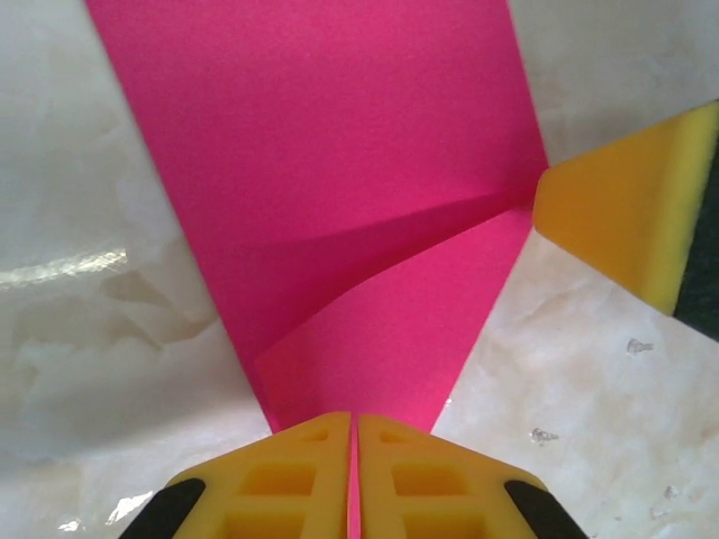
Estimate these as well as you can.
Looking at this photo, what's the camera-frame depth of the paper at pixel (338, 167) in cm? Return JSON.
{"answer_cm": 12.2}
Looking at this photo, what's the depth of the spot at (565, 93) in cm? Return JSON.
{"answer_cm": 14.5}
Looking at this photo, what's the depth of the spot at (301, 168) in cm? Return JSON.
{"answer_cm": 11.8}
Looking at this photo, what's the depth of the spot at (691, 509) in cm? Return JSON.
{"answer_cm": 19.0}
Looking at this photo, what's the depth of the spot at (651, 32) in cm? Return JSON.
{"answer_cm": 15.5}
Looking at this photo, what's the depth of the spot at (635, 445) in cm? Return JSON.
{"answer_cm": 17.4}
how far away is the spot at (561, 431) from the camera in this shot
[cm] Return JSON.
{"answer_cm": 15.9}
